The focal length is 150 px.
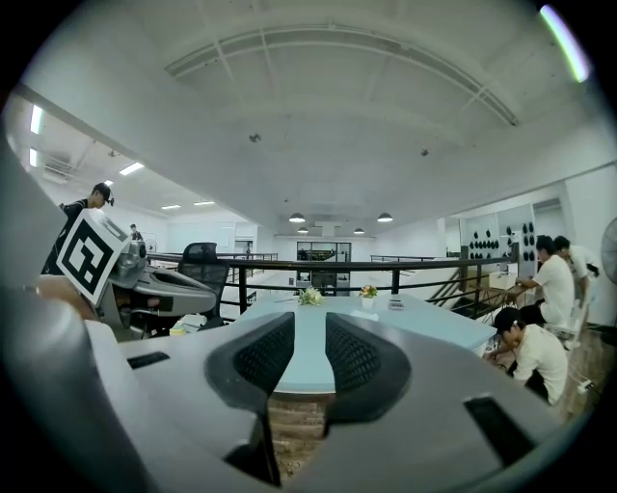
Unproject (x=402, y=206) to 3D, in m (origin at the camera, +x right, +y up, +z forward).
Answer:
(3.307, 1.344, 4.602)

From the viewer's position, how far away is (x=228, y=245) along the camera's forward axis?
5.152m

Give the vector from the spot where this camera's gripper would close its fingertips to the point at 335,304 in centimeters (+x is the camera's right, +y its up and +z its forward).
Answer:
(17.5, -33.8, 78.2)

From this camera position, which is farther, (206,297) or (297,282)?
(297,282)

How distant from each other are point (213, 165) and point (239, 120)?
39.18 inches

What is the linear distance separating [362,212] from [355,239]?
5.481ft

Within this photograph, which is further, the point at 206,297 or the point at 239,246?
the point at 239,246

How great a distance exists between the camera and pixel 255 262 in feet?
3.977

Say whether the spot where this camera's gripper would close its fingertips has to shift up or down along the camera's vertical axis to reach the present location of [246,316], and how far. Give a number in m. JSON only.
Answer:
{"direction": "down", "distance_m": 0.316}

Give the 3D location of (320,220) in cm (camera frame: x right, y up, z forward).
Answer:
(49.8, 107.8, 669.1)

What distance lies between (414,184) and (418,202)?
1.945ft

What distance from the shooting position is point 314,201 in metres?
5.406

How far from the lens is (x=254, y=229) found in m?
5.584

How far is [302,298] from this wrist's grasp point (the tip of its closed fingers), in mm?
834

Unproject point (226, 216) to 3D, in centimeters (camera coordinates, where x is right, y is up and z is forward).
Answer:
(-332.0, 111.0, 525.4)

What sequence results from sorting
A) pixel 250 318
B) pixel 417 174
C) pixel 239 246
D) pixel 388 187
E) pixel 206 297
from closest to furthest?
pixel 206 297
pixel 250 318
pixel 417 174
pixel 388 187
pixel 239 246

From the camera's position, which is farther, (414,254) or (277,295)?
(414,254)

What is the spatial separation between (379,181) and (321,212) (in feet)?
9.086

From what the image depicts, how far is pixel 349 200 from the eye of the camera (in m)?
5.216

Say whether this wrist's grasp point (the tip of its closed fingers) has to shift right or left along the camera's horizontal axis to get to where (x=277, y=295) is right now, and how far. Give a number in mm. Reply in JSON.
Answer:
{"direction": "left", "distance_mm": 242}

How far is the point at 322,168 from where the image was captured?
3.611 m

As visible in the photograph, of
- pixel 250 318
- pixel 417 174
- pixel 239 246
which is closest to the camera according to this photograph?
pixel 250 318

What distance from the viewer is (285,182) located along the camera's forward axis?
165.90 inches

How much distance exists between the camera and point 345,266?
3.903 ft

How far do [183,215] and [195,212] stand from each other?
0.618m

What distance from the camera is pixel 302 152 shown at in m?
3.078

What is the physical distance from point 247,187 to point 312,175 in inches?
73.05
